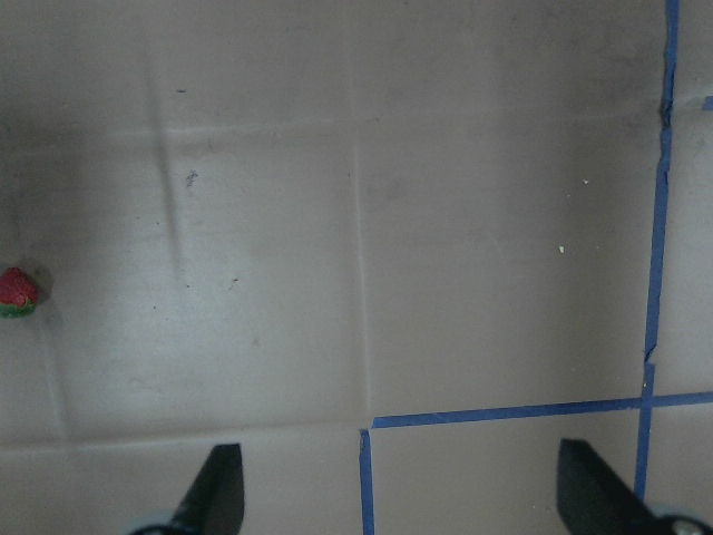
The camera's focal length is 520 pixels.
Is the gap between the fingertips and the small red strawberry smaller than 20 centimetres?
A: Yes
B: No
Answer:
B
